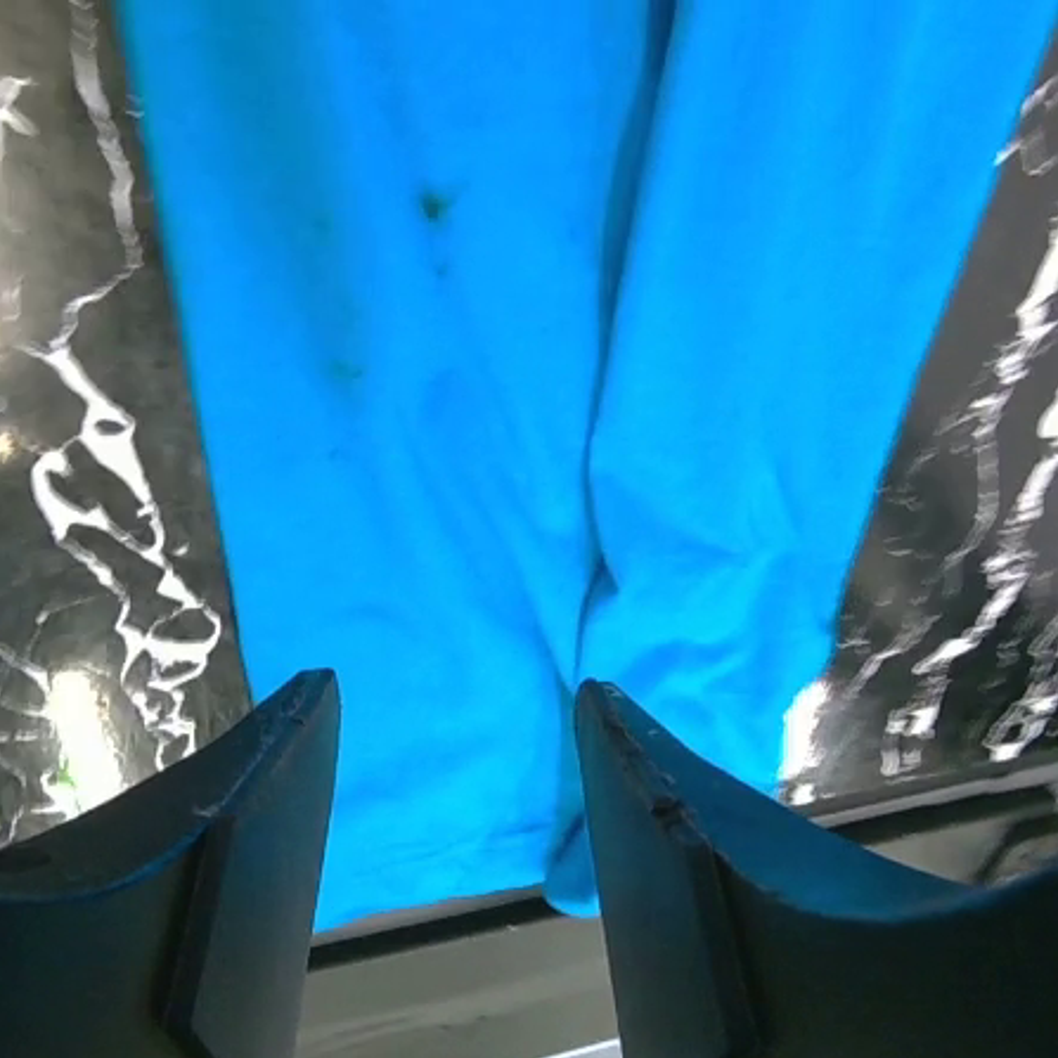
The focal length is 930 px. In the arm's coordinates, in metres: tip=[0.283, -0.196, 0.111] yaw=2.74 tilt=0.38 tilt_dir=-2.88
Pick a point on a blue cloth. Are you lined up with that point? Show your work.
Blue cloth: at (564, 294)
Spot straight below the gripper: (347, 438)
Offset right in the image: about 0.051 m
Offset up in the image: about 0.030 m
Image right, in the arm's axes = (cos(yaw), sin(yaw)) = (cos(2.74), sin(2.74)) = (-0.920, 0.391)
Image up, in the arm's axes = (-sin(yaw), cos(yaw)) = (-0.391, -0.920)
Move = offset right * image right + offset up * image up = 0.051 * (-0.920, 0.391) + 0.030 * (-0.391, -0.920) = (-0.059, -0.008) m
Goal = tip + move = (0.283, -0.196) + (-0.059, -0.008) = (0.224, -0.204) m
Distance to move = sqrt((-0.059)^2 + (-0.008)^2) = 0.060 m
Lined up (within 0.02 m)? 0.060 >= 0.02, so no
